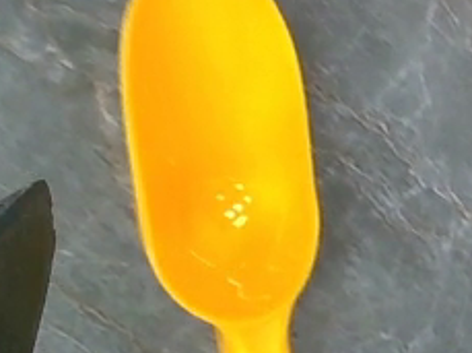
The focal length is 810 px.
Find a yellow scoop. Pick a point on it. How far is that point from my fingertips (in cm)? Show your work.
Where the fingertips would meet: pixel (281, 208), depth ≈ 14.9 cm
Yellow scoop: pixel (209, 67), depth ≈ 25.6 cm
Ahead = object depth − fingertip depth = 25.6 − 14.9 = 10.7 cm
Right of the fingertips ≈ -2.4 cm
Down from the fingertips ≈ -3.0 cm
Total distance = √(ahead² + right² + down²) = √(10.7² + (-2.4)² + (-3.0)²) = 11.4 cm
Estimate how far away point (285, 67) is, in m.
0.260
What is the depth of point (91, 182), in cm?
29.0
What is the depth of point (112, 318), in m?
0.294
